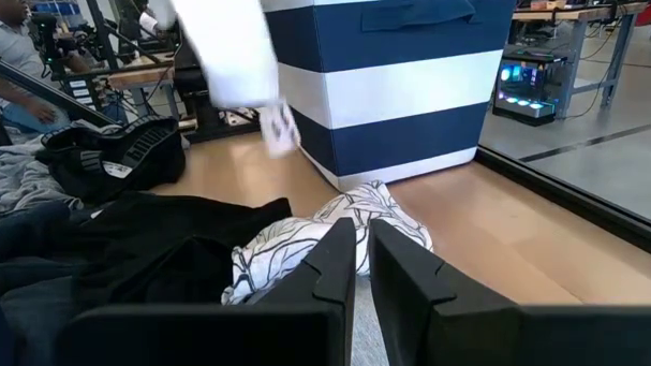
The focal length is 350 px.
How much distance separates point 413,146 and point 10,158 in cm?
62.0

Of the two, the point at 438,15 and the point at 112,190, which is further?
the point at 112,190

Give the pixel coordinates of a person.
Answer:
(6, 35)

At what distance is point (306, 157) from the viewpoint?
0.597m

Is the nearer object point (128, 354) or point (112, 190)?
point (128, 354)

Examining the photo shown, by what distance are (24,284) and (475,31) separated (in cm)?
54.4

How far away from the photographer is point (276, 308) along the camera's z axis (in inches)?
1.39

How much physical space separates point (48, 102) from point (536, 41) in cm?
417.6

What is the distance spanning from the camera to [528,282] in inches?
11.73

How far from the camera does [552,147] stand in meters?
2.721

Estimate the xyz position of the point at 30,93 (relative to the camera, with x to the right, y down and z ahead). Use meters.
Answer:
(-0.547, -0.165, 0.641)

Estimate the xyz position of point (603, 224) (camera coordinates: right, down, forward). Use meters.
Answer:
(0.288, 0.043, 0.353)

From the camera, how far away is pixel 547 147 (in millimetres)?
2731

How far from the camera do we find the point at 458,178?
484 millimetres

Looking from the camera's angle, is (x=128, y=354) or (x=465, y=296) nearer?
(x=128, y=354)

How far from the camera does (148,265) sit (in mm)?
282

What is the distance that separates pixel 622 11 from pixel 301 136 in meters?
3.960

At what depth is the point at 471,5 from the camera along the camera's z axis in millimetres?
384
